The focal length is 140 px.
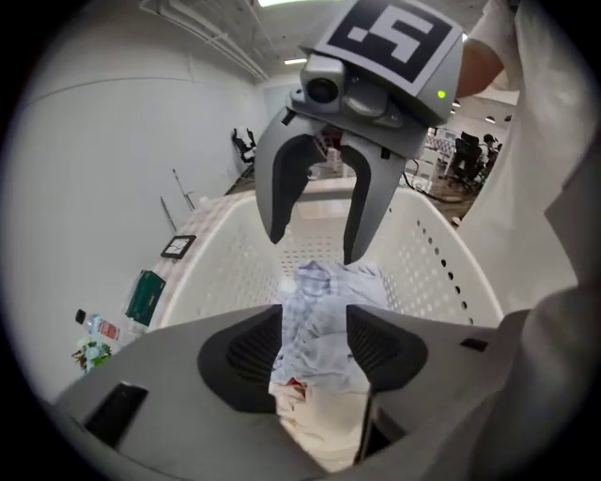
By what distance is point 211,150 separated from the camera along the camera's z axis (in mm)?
1796

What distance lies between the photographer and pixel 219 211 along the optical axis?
574mm

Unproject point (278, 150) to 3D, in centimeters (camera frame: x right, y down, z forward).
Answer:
(-2.9, -7.9, 11.6)

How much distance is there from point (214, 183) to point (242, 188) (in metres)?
0.625

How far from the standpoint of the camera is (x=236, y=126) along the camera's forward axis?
2.427m

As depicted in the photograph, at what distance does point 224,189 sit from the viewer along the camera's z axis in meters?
2.220

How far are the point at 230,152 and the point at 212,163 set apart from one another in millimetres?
695

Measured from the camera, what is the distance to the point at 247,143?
102.33 inches

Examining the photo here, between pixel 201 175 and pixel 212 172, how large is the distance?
0.932ft

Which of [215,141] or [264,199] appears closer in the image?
[264,199]

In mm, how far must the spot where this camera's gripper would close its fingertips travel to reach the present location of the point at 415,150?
156

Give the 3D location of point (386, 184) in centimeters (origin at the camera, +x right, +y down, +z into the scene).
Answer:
(6.4, -4.4, 10.8)

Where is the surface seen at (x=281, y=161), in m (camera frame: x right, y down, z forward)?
(-0.027, -0.072, 0.123)

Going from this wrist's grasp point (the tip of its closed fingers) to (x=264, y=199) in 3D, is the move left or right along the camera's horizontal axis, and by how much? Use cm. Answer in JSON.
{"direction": "left", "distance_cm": 5.2}

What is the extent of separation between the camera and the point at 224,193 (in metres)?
2.224

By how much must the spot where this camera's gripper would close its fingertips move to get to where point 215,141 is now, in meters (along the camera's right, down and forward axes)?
(-1.593, -1.659, 1.740)

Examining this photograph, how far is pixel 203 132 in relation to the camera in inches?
60.43

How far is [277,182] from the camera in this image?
12.9 centimetres

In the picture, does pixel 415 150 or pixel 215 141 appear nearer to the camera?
pixel 415 150

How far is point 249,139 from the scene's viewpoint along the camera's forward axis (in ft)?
8.562

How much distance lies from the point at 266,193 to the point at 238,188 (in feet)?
9.495

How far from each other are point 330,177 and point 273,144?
2.543 metres

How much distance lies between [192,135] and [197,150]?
22.3 cm
